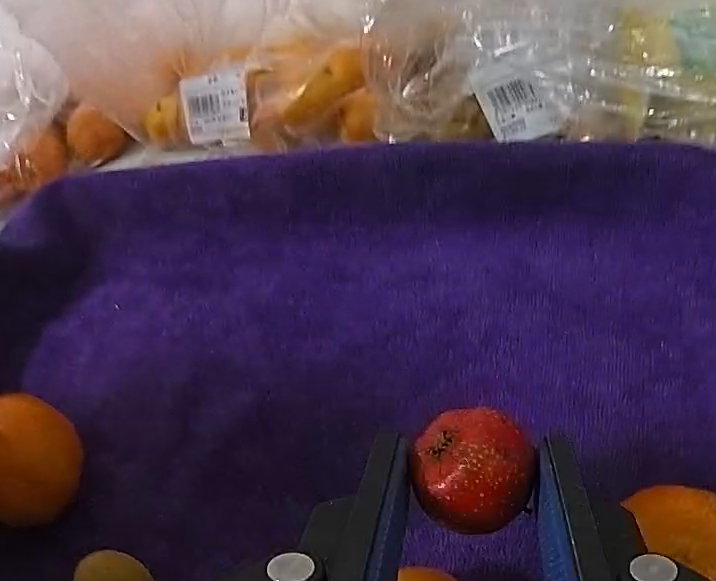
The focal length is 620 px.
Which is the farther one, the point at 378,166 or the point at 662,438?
the point at 378,166

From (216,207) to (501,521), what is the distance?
0.194 m

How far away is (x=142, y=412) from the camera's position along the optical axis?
0.210m

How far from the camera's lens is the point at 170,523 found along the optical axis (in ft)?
0.574

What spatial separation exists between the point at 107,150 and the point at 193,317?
19.0 centimetres

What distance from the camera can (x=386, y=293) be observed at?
221mm

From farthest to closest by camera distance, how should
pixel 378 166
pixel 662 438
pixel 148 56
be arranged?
pixel 148 56
pixel 378 166
pixel 662 438

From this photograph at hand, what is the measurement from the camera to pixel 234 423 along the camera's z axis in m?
0.196

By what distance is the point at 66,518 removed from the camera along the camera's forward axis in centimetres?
18.4

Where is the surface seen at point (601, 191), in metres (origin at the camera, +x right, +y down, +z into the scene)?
(0.085, -0.036, 0.204)

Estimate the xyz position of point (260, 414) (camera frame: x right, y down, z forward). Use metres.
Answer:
(-0.032, 0.040, 0.196)

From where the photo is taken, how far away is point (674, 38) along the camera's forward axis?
0.580 ft

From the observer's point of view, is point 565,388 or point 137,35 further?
point 137,35

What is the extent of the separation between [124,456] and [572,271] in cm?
16.9

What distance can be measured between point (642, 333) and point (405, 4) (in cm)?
15.3

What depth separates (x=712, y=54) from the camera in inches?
6.72

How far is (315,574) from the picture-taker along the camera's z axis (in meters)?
0.080
